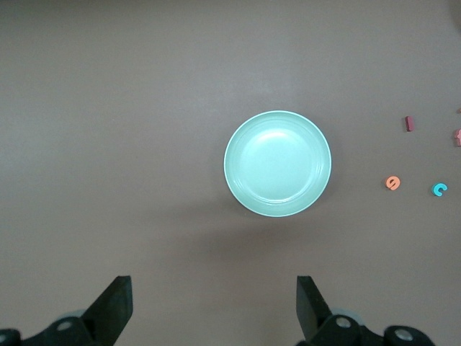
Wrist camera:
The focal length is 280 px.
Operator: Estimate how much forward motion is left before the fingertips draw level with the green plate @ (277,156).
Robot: 0.375 meters
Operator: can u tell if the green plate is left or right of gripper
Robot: right
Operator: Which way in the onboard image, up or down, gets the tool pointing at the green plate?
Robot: up
